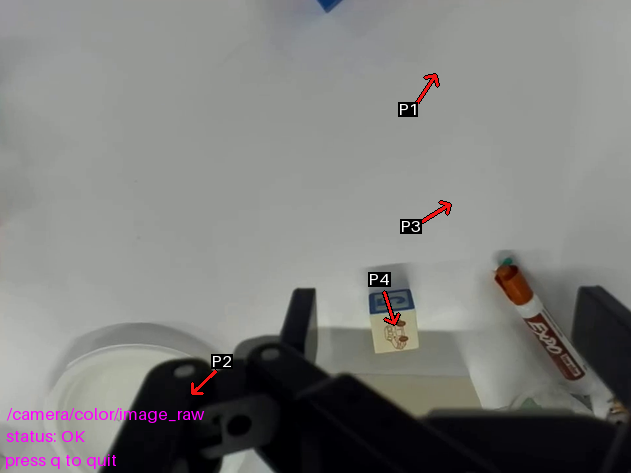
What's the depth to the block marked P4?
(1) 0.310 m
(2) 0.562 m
1
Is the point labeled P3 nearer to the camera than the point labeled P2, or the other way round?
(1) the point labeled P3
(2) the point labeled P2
2
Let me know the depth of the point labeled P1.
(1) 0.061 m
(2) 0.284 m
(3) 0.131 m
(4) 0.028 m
2
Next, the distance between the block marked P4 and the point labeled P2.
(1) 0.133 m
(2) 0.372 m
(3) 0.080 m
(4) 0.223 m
4
